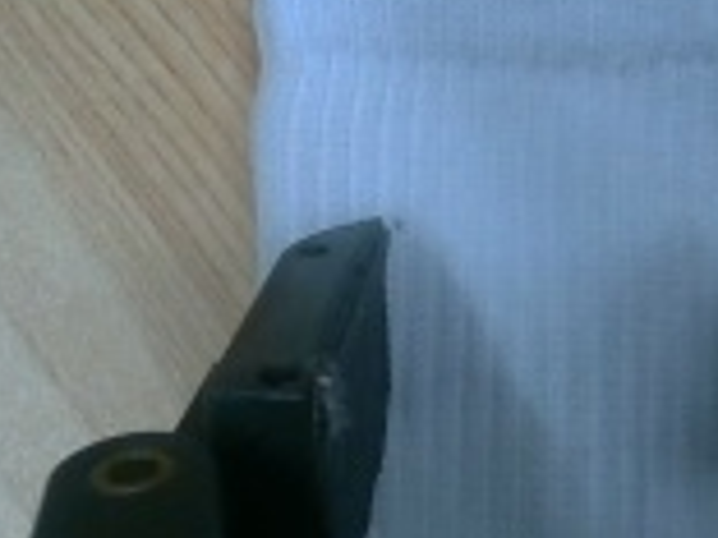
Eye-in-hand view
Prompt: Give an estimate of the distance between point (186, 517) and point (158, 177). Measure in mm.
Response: A straight line from point (186, 517) to point (158, 177) would be 60 mm long.

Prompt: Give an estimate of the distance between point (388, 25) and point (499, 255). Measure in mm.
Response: A straight line from point (388, 25) to point (499, 255) would be 35 mm long.

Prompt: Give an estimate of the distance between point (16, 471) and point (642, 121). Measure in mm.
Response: A straight line from point (16, 471) to point (642, 121) would be 81 mm long.

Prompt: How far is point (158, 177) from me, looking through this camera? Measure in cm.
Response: Along the camera's viewing axis, point (158, 177) is 11.8 cm out.

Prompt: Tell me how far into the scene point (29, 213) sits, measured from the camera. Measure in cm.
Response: The range from the camera to point (29, 213) is 11.8 cm.

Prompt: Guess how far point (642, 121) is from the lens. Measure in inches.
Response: Point (642, 121) sits 4.6 in from the camera.

